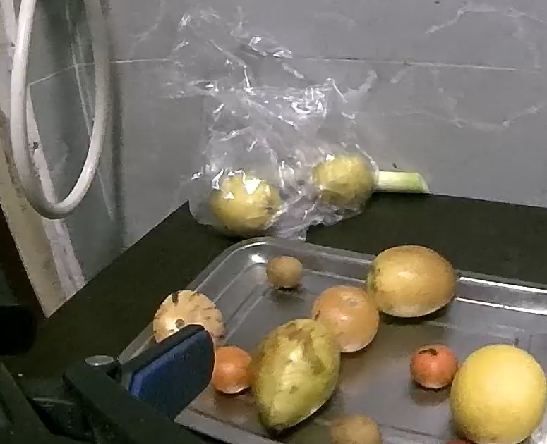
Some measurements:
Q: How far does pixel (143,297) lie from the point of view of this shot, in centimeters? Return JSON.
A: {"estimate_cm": 45.6}
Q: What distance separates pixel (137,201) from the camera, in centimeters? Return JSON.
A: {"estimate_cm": 78.5}
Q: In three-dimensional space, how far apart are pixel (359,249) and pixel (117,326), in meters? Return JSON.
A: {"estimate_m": 0.223}
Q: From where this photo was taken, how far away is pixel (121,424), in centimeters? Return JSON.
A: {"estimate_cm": 7.4}
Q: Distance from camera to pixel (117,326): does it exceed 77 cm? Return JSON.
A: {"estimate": false}
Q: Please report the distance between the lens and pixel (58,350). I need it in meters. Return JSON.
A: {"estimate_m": 0.404}
